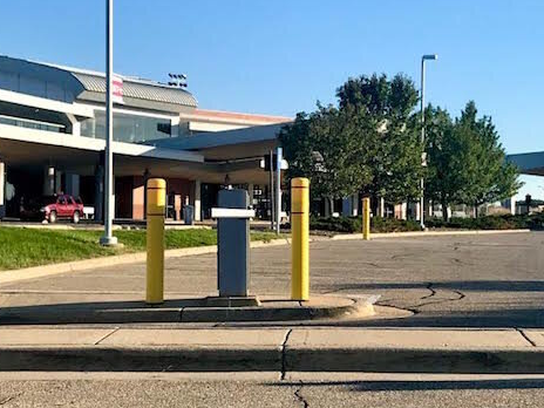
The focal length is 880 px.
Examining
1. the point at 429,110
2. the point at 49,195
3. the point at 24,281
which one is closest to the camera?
the point at 24,281

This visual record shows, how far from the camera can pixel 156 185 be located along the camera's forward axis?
36.8 ft

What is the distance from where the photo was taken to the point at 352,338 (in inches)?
357

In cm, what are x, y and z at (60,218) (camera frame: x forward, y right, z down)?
(4727, -1147, 79)

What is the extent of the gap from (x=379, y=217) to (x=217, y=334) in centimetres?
3834

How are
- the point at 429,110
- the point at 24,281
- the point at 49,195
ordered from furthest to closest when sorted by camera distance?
the point at 429,110
the point at 49,195
the point at 24,281

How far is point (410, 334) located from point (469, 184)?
4768 centimetres

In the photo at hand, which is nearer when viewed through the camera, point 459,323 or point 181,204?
point 459,323

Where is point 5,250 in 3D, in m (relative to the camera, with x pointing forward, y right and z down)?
(17.56, -5.37, 0.93)

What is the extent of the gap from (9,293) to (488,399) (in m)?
7.70

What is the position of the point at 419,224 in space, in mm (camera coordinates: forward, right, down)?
(46306, 7732, 1072)

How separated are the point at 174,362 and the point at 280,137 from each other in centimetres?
3993

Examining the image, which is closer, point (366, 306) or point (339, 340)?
point (339, 340)

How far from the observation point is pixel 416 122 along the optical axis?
174 feet

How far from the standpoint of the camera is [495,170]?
58185 millimetres

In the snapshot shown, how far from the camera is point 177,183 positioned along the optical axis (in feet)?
231

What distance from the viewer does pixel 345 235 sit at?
38550 millimetres

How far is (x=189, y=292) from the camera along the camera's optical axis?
530 inches

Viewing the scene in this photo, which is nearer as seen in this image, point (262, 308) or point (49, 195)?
point (262, 308)

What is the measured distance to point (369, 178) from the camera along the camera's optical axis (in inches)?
1759

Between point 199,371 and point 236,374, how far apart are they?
1.38ft

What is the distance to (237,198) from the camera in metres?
11.0

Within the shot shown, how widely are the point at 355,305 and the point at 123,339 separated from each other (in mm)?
3225
